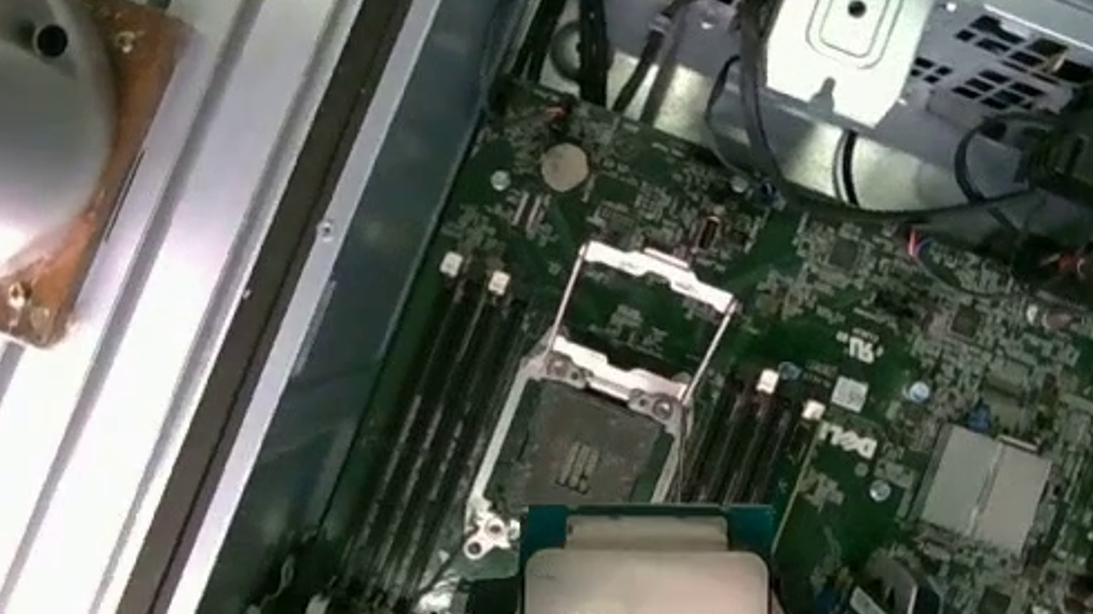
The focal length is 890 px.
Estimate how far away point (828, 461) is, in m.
0.368
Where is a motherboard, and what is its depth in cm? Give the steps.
Location: (632, 331)
Endpoints: (382, 364), (1084, 586)
Size in pixels = √((1084 − 382)² + (586 − 364)²) = 736 px
Actual size ≈ 30.6 cm
Distance = focal length × actual size ÷ size in pixels = 890 × 30.6 ÷ 736 = 37.0 cm
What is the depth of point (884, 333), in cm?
37.1
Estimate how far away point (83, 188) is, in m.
0.375
